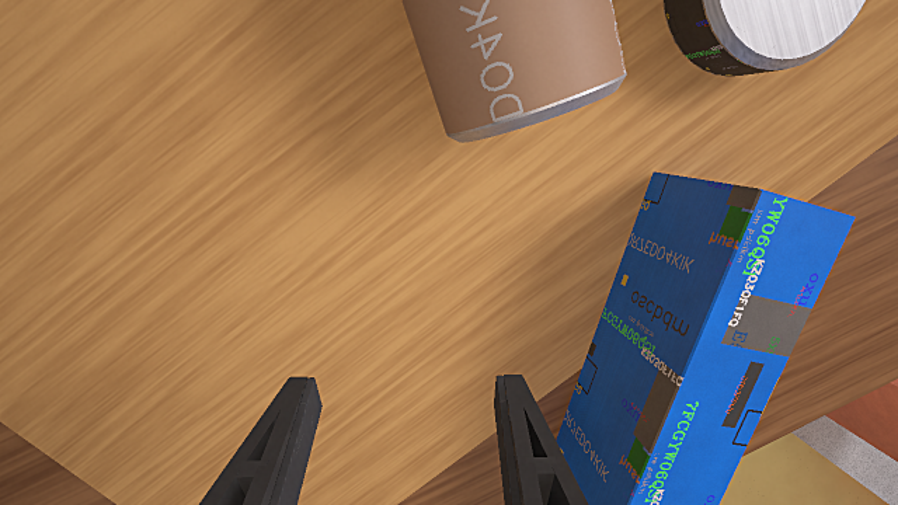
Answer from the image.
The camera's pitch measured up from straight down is 18 deg.
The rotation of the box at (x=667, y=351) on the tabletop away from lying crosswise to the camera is 75 deg.
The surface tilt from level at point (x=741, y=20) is 0 deg.
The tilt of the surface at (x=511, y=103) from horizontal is 27 deg.
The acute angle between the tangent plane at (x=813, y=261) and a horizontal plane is 0 deg.
